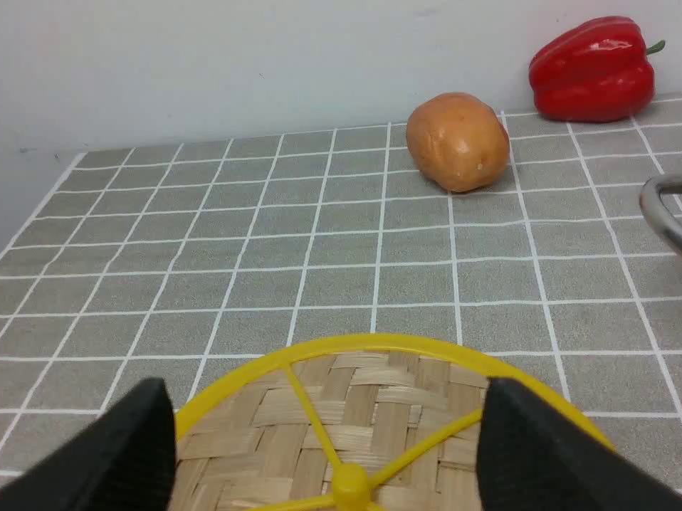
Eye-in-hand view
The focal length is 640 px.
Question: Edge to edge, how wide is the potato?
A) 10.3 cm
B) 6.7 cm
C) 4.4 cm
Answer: B

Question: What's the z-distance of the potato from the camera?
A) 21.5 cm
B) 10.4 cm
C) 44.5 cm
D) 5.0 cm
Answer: C

